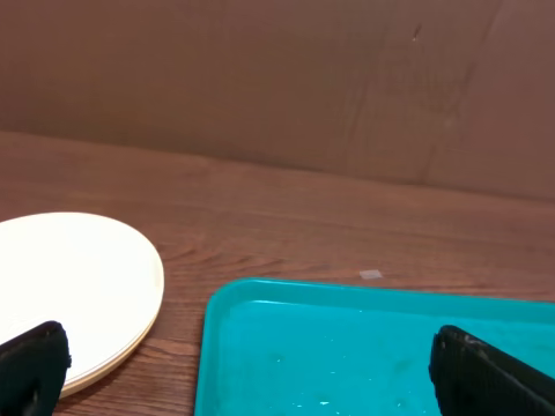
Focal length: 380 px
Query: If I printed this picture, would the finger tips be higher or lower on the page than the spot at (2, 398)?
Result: Higher
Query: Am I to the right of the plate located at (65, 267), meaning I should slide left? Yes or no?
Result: Yes
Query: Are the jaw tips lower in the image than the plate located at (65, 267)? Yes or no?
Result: Yes
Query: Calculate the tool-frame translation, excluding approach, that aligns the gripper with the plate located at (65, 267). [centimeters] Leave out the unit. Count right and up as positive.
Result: -17.1, -12.9
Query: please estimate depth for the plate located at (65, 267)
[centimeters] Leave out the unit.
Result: 34.7
